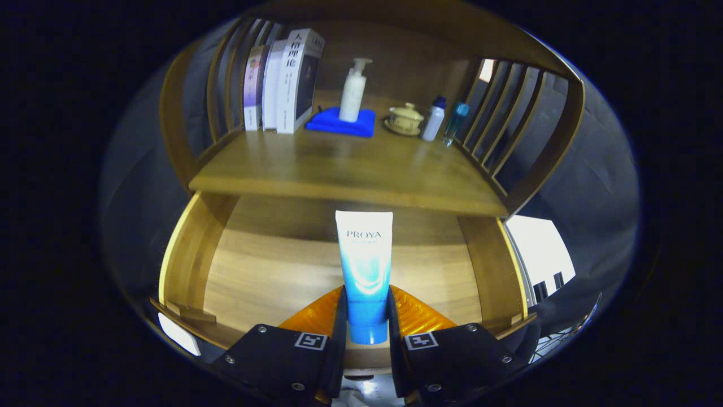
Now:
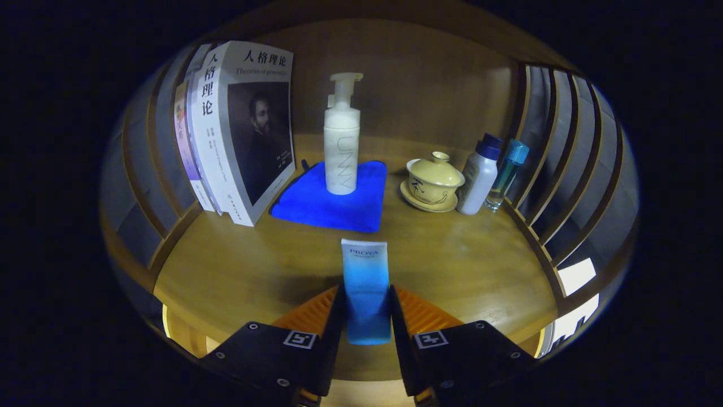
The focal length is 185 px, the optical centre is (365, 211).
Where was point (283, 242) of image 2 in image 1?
[316, 140]
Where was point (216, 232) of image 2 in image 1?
[263, 138]
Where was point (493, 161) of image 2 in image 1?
[442, 109]
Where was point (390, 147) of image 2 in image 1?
[378, 102]
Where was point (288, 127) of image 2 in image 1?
[314, 85]
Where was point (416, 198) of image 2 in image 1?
[393, 126]
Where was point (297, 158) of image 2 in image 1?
[314, 104]
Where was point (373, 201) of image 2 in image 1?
[368, 125]
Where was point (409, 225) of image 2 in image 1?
[389, 141]
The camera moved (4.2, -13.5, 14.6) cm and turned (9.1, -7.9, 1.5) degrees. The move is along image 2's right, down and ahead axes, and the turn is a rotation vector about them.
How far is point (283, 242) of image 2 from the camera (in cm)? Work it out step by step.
In image 1: (316, 140)
Lens distortion: too large to triangulate
Depth ~ 18.8 cm
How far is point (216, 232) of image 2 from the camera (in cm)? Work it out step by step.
In image 1: (263, 138)
Lens distortion: too large to triangulate
Depth ~ 18.3 cm
